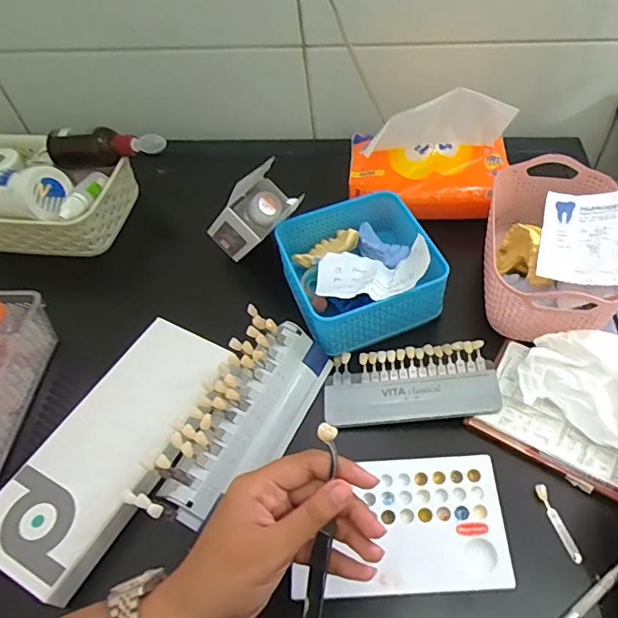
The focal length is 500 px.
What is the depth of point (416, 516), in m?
0.367
